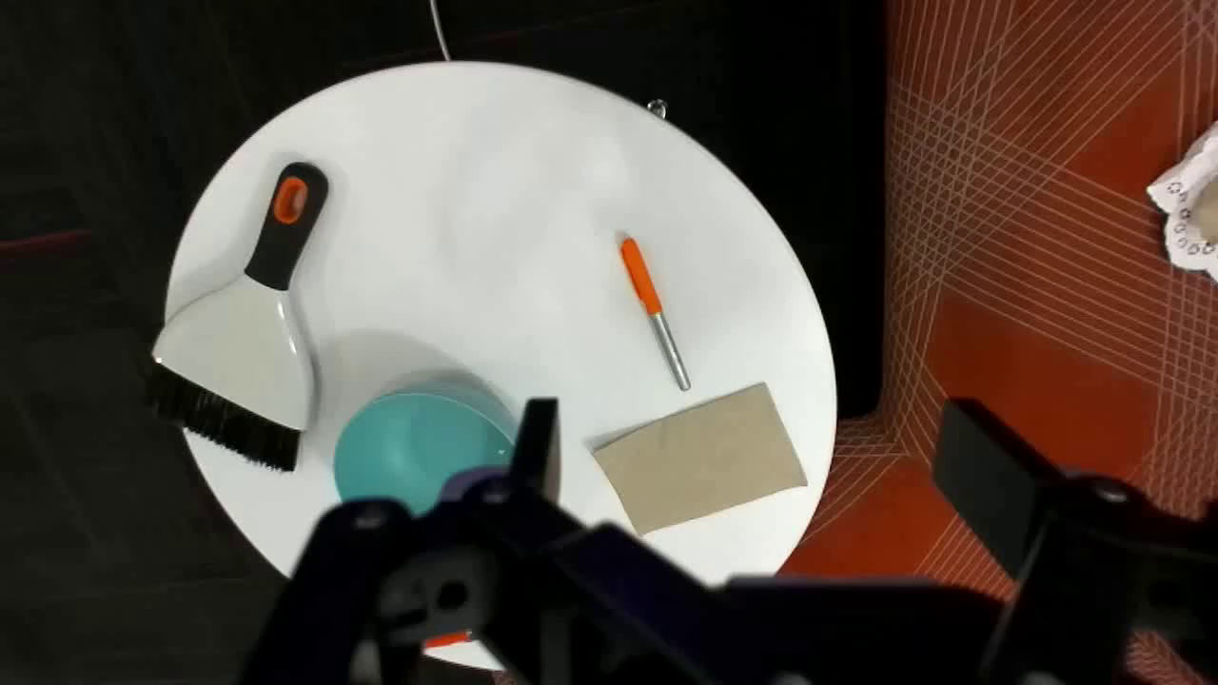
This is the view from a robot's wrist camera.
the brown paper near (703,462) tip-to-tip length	16.6 cm
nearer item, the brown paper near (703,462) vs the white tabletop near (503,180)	the white tabletop
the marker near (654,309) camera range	57.1 cm
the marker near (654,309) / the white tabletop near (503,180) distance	15.7 cm
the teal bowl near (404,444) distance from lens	64.1 cm
